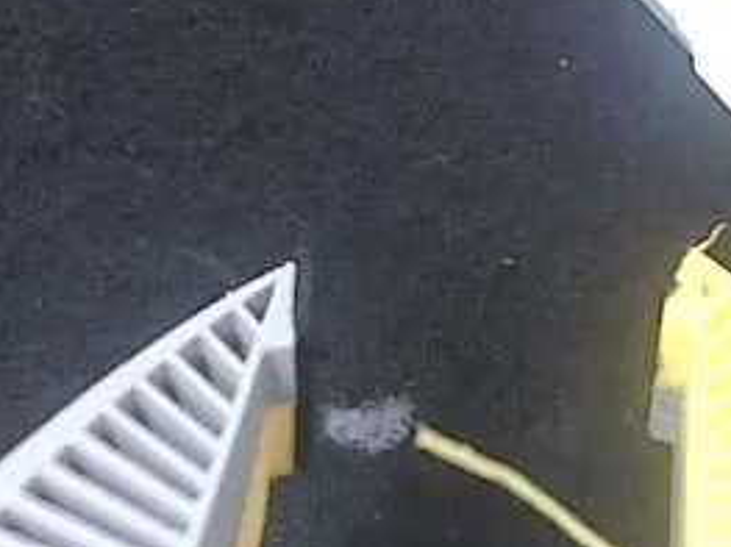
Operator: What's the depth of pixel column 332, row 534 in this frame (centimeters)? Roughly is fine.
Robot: 18 cm
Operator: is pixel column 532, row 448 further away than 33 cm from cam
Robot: nope
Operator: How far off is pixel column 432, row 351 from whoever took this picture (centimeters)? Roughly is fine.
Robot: 19 cm
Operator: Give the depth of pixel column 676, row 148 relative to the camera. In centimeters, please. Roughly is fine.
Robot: 21 cm
